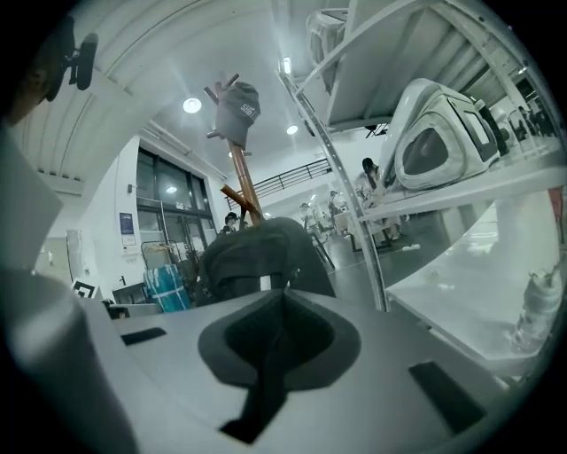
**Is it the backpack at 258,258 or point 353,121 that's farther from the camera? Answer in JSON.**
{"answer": "point 353,121"}

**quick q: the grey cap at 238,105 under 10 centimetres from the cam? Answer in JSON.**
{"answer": false}

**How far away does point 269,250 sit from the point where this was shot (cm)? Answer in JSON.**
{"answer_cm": 23.8}

